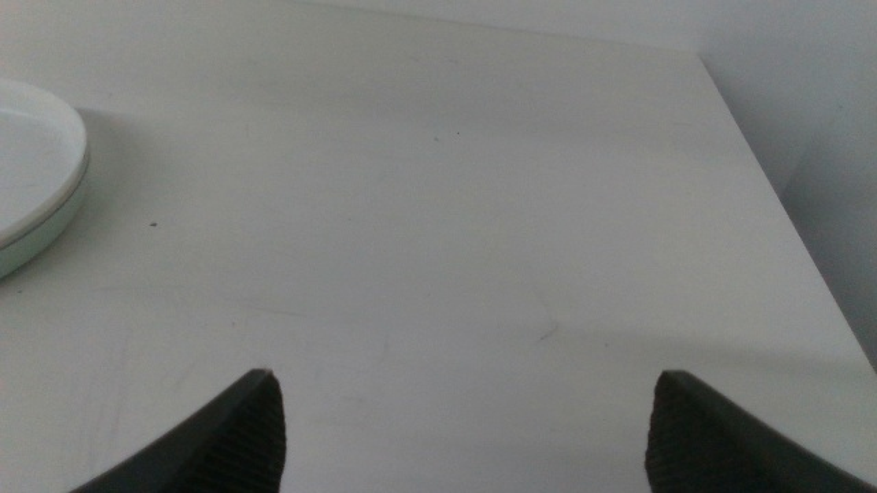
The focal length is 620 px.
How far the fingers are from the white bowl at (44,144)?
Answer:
0.36 meters.
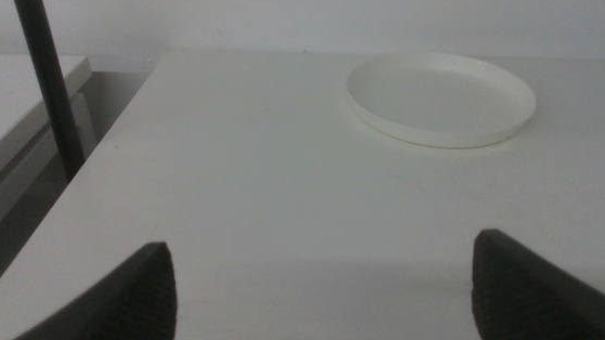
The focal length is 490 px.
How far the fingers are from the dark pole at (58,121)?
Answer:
0.38 meters.
